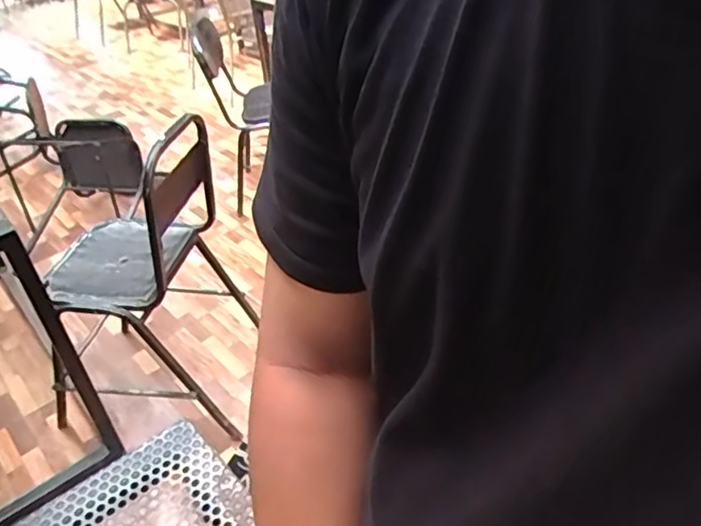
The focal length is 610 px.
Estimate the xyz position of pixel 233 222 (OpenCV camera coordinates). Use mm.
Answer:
(-478, -166, 2474)

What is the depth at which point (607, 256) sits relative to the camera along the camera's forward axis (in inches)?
7.27

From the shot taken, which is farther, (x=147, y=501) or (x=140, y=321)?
(x=140, y=321)

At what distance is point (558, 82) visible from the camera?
0.614 feet

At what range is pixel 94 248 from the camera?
5.163ft

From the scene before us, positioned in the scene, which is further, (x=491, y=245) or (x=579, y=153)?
(x=491, y=245)

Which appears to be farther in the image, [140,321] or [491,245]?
[140,321]

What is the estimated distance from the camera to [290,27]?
0.29 meters

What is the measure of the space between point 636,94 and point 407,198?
0.293ft

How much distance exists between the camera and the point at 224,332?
76.73 inches

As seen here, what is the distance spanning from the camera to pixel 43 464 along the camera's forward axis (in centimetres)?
160.0

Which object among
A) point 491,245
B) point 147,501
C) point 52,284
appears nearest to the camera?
point 491,245

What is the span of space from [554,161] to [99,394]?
159.7 centimetres

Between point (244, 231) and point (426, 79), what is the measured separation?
230.1cm

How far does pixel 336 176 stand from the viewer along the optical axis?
0.30 meters

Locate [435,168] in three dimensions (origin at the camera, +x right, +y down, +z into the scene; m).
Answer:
(0.031, -0.035, 0.224)

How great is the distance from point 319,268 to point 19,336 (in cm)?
196.2

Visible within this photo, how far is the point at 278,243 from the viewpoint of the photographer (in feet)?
1.20

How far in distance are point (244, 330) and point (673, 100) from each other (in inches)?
73.74

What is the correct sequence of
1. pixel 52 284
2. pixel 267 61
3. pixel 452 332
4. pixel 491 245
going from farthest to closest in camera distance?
pixel 267 61 → pixel 52 284 → pixel 452 332 → pixel 491 245

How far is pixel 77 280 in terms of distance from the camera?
4.894 feet

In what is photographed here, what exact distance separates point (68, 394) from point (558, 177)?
170.5cm

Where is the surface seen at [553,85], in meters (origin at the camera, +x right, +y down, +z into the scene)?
(0.063, -0.055, 0.188)
